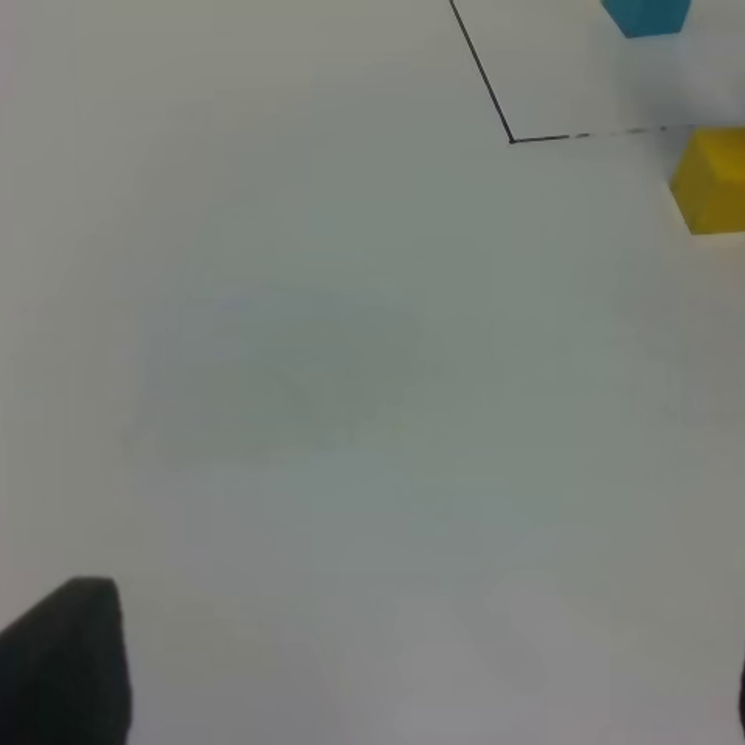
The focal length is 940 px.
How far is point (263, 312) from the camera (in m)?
0.450
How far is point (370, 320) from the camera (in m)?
0.452
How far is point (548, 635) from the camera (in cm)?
36.6
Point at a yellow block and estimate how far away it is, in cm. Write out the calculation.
Pixel: (727, 182)
Opposite edges: (722, 130), (727, 232)
Size in the image = √((727 - 722)² + (232 - 130)²) = 102 px
True size ≈ 5.3 cm
Depth = focal length · true size / size in the image = 940 · 5.3 / 102 = 48.8 cm
